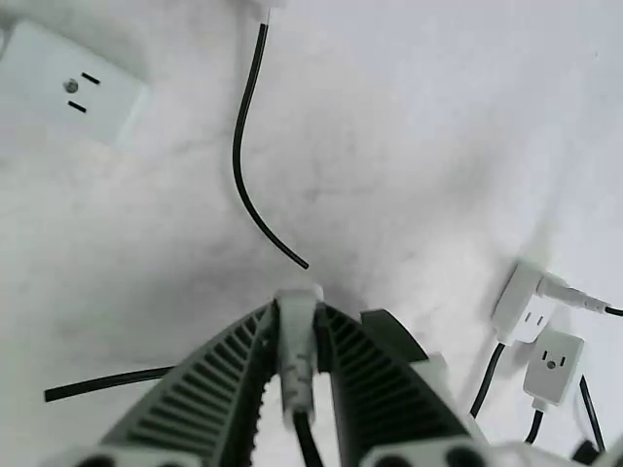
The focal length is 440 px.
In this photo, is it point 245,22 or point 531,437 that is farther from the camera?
point 531,437

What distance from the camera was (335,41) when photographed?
0.667 ft

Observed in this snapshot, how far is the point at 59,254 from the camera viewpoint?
8.01 inches

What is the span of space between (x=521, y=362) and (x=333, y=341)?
25.7 cm

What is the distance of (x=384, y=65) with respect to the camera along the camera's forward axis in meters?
0.21

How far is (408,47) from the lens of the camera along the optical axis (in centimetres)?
21.2

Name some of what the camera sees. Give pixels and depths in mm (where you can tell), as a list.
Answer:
- loose black cord (238, 165)
- plug (297, 356): 114 mm
- table (439, 146): 234 mm
- flat socket (73, 87)

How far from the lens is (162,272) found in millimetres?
218

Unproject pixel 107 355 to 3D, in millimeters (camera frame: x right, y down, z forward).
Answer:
(-98, 65, 225)

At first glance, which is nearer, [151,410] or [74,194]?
[151,410]

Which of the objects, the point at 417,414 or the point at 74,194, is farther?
the point at 74,194

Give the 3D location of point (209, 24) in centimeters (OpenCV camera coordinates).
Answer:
(-3.9, -8.7, 19.0)

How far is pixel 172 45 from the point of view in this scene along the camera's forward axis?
0.622ft

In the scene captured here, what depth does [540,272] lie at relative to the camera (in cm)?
26.8

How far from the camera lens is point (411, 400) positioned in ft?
0.29

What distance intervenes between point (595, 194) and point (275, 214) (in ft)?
0.66

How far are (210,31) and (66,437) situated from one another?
21.7cm

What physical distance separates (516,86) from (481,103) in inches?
0.84
